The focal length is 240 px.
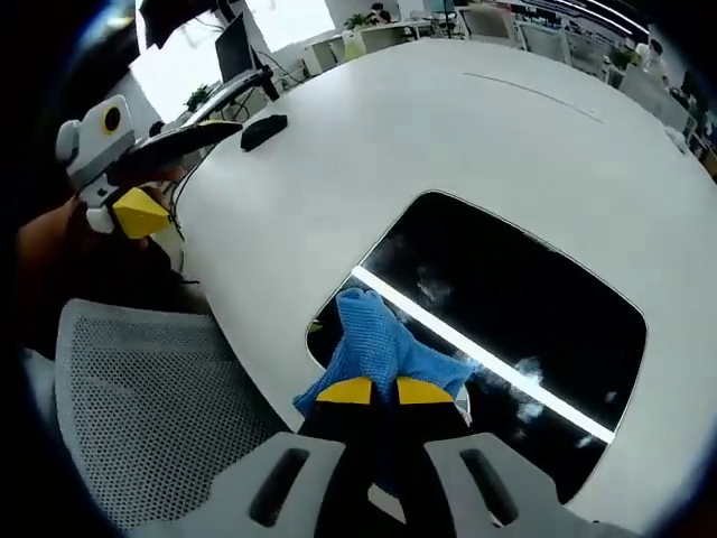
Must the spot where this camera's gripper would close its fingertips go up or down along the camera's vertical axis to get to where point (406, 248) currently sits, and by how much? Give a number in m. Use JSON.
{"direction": "up", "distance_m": 0.072}

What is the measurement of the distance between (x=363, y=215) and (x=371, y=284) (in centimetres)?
6.6

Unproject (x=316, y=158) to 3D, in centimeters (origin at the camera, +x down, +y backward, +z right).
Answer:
(-14.0, -26.4, -6.6)

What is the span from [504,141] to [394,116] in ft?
0.502

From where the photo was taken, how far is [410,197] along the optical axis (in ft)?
0.636

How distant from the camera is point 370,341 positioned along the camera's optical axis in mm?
100

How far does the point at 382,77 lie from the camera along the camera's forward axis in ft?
1.275

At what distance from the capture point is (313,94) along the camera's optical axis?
1.438 feet

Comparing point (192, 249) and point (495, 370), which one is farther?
point (192, 249)

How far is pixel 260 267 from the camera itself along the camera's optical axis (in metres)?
0.203

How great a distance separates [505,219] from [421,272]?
8.4 cm

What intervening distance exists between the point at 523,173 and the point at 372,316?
20.2cm

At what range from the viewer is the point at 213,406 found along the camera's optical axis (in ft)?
0.445

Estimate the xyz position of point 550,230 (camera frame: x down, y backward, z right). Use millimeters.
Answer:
(-33, -146, 145)

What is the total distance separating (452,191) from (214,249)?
268 mm

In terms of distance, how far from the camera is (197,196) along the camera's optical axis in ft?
1.122

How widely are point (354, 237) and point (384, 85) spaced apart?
1.235 feet

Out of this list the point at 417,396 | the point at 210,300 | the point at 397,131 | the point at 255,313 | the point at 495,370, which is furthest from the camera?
the point at 397,131

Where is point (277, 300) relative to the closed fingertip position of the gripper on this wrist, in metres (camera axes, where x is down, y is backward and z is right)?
(-0.031, -0.053, -0.086)

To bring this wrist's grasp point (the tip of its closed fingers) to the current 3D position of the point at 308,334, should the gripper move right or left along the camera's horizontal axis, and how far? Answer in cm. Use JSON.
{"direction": "left", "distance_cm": 5.4}

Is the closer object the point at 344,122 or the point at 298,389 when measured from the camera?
the point at 298,389

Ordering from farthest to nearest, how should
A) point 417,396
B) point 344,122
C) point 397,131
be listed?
point 344,122, point 397,131, point 417,396

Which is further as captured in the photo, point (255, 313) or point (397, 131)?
point (397, 131)

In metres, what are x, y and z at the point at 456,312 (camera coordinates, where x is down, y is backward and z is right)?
(0.025, -0.139, 0.054)

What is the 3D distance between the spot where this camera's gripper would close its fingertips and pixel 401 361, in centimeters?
2.9

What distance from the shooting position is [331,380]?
10.6 centimetres

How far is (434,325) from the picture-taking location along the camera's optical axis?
0.139m
